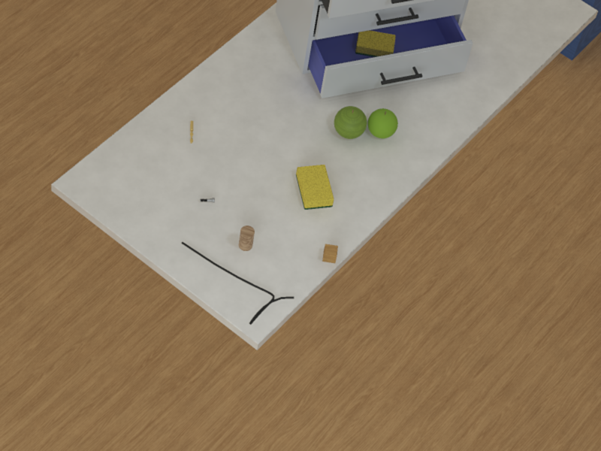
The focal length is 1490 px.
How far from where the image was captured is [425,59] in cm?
384.4

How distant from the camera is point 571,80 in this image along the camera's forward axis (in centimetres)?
525.4

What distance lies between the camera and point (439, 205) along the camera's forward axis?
15.975 feet

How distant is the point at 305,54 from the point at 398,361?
1.12 meters

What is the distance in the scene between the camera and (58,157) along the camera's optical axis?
4.82 meters

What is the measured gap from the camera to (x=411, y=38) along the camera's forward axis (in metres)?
3.99

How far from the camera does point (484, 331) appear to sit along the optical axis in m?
4.61

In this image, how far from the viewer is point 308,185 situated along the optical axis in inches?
143.52

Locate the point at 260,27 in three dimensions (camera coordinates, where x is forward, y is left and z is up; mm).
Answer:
(3973, 107, 527)

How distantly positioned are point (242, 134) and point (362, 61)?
35.6 centimetres

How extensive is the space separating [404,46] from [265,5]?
1.43m

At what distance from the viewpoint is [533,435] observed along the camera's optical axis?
4.41m

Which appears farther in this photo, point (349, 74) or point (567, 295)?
point (567, 295)

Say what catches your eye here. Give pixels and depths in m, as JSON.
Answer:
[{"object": "sponge", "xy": [315, 186], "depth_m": 3.645}]

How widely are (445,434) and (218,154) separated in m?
1.21

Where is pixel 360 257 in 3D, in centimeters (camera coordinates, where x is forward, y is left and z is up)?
(471.6, -19.1, -10.1)

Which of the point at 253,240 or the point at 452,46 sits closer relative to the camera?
the point at 253,240

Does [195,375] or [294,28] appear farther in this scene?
[195,375]
